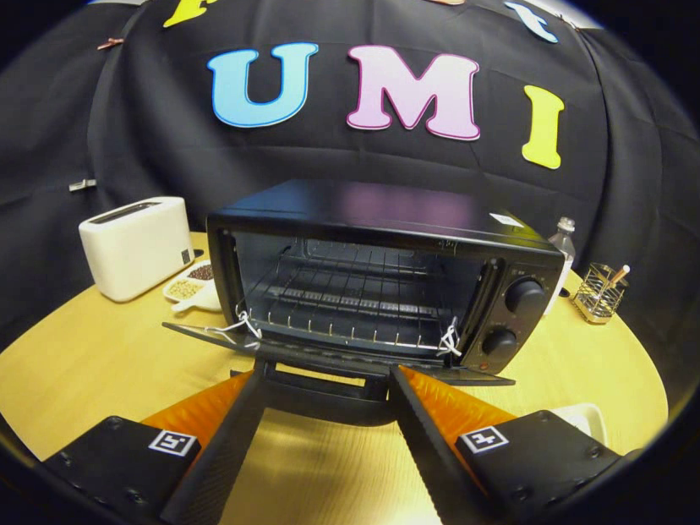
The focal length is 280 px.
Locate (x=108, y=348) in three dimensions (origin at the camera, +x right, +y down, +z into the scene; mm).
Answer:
(-337, 141, 260)

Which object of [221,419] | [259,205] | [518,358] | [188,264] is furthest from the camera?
[188,264]

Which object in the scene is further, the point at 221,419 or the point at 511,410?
the point at 511,410

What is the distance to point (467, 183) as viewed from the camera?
2.292 ft

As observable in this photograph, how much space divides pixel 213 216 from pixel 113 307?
1.122ft

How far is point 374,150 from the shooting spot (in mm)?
668

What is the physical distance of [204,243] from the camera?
0.631 metres

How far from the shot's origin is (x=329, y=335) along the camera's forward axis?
29.7cm

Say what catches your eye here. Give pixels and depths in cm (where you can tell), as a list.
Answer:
- door handle (322, 387): 14.6 cm
- bottle (564, 245): 36.1 cm
- snack dish (191, 286): 42.7 cm
- toaster oven (385, 275)

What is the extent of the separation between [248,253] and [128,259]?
0.893 ft

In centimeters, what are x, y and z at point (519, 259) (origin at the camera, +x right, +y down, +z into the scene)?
(14.3, -0.3, 20.2)

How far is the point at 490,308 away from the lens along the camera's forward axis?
0.738 ft

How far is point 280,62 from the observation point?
1.780ft

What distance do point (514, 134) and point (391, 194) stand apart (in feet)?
2.012

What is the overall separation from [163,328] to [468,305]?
0.395 metres

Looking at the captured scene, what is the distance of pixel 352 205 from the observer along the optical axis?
27.2cm

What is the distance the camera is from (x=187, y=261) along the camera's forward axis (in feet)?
1.637

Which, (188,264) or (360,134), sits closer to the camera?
(188,264)
